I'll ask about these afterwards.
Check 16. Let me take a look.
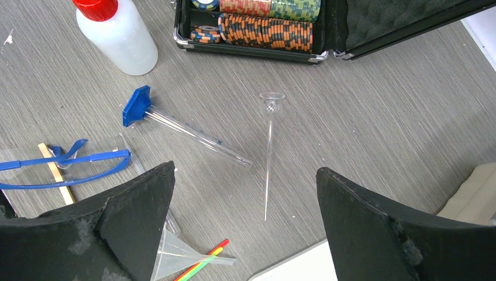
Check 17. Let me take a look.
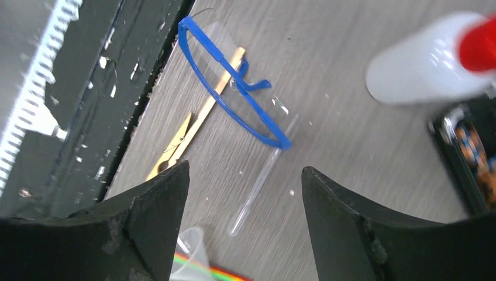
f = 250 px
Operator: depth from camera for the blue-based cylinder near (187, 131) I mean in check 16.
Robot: 0.344 meters
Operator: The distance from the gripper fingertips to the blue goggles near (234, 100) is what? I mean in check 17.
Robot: 0.146 meters
